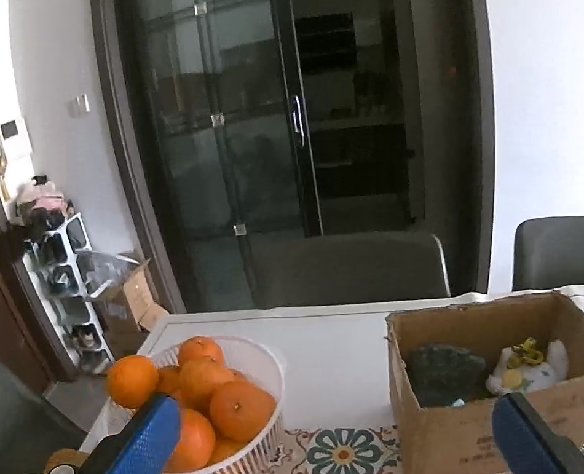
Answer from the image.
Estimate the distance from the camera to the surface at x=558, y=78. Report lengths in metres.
1.12m
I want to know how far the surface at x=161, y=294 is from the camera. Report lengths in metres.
1.79m
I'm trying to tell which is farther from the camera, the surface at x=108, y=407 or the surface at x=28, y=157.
the surface at x=28, y=157
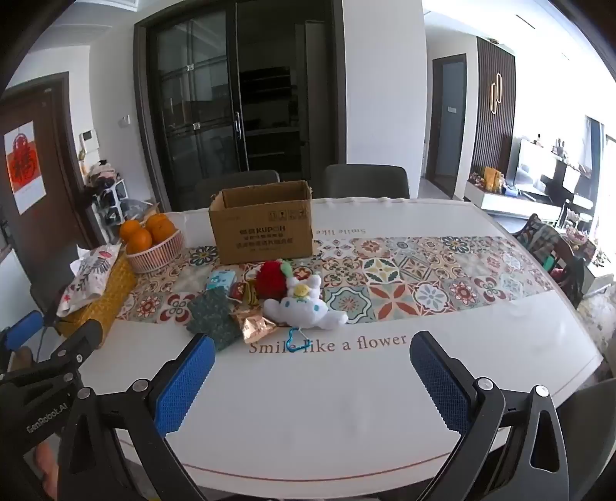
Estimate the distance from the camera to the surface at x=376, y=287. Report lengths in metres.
0.49m
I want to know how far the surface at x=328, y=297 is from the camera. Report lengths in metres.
0.48m
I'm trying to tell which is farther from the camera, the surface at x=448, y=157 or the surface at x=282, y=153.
the surface at x=448, y=157
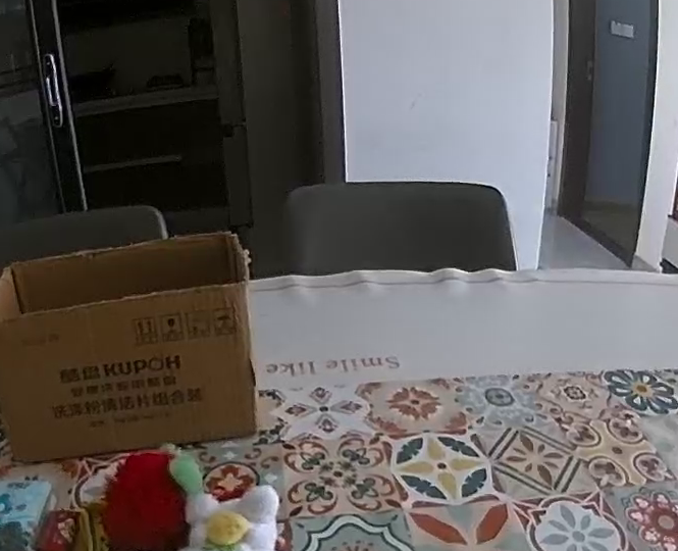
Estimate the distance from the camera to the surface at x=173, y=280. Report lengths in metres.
0.62m
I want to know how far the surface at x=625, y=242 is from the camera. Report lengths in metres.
3.38m
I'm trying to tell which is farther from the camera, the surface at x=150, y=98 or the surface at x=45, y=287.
the surface at x=150, y=98
